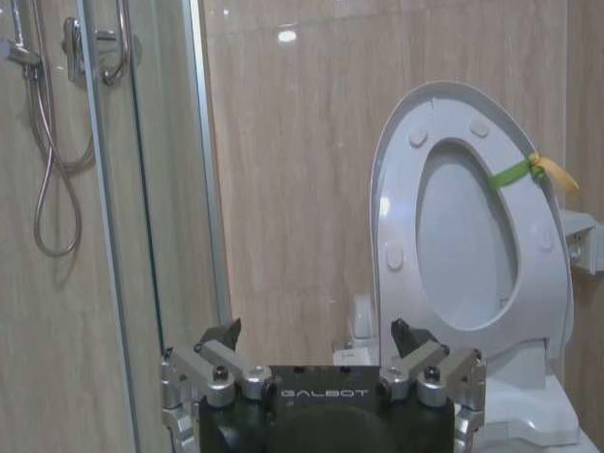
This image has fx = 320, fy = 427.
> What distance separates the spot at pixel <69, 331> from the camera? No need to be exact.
About 101 centimeters.
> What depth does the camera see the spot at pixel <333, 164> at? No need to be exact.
About 96 centimeters.
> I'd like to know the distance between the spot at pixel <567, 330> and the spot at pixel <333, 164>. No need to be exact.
About 62 centimeters, straight-line.
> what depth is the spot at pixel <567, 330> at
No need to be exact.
60 centimeters from the camera.
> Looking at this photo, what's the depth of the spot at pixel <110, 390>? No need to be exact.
I'd estimate 101 centimeters.
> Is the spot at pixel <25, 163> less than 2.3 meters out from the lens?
Yes.
